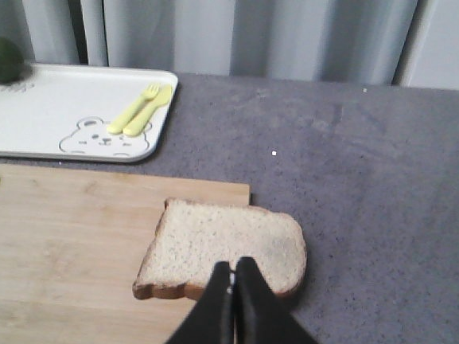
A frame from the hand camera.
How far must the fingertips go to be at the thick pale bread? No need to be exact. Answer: 10 inches
